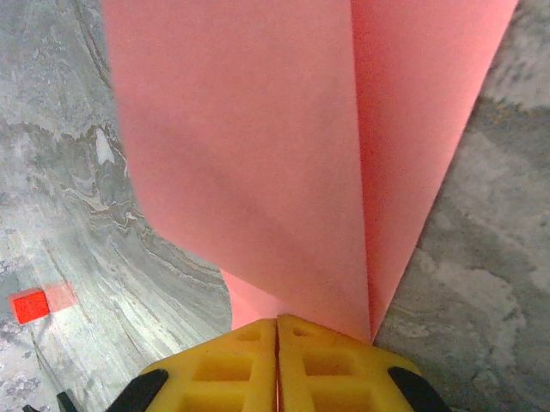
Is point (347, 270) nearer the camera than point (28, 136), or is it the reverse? Point (347, 270) is in front.
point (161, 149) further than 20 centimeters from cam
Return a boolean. False
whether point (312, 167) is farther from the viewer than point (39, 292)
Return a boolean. False
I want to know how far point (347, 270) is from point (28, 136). Roughly 30.9 centimeters.
